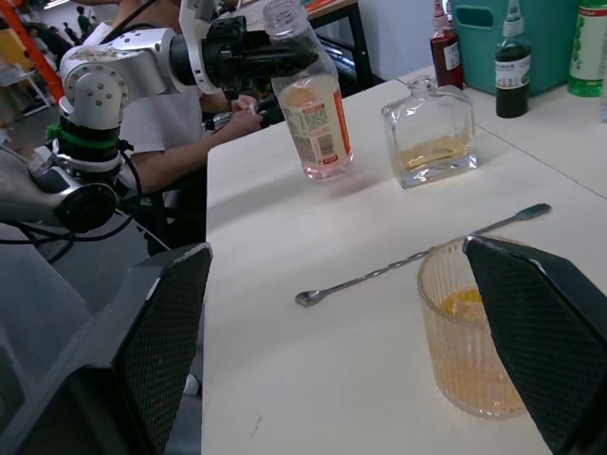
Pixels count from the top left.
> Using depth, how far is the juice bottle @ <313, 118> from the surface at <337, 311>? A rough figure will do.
About 22 centimeters.
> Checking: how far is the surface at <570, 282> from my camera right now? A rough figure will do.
About 7 centimeters.
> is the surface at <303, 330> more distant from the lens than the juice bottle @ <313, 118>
No.
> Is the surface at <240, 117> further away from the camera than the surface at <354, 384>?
Yes.
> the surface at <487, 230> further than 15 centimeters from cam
Yes.
